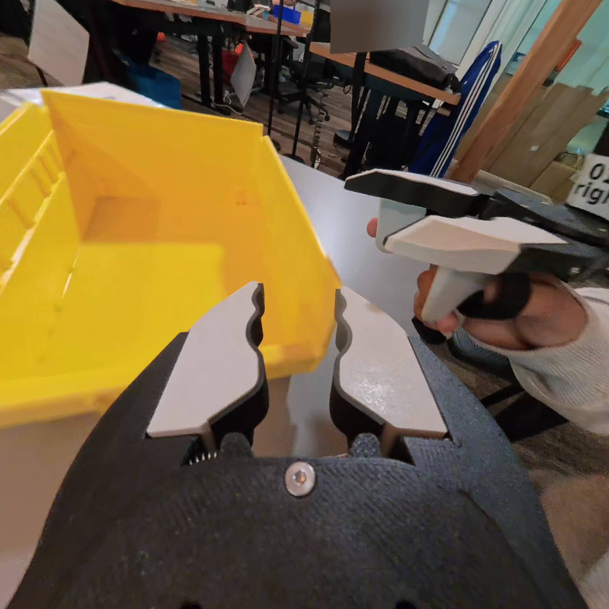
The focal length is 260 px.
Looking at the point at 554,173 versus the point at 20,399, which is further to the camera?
the point at 554,173

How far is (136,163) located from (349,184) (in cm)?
27.7

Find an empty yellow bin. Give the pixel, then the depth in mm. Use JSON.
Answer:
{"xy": [148, 263], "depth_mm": 269}

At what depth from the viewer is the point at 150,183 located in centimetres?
32.2

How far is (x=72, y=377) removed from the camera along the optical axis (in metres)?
0.14

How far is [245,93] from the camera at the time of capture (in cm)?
256.8

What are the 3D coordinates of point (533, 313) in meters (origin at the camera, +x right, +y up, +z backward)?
(0.141, -0.006, -0.157)

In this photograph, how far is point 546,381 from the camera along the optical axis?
8.11 inches

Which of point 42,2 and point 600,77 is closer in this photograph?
point 42,2

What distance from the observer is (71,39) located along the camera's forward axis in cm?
164.9

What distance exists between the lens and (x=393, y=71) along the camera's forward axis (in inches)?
46.99

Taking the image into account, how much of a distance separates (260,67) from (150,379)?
4.62m

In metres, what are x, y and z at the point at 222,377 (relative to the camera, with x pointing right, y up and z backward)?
(-0.024, -0.022, -0.076)

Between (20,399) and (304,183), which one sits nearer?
(20,399)

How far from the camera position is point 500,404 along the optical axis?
0.93 metres

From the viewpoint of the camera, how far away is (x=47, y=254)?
0.21 metres

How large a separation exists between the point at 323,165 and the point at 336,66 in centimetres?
100.2

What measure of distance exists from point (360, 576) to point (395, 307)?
29.2 cm
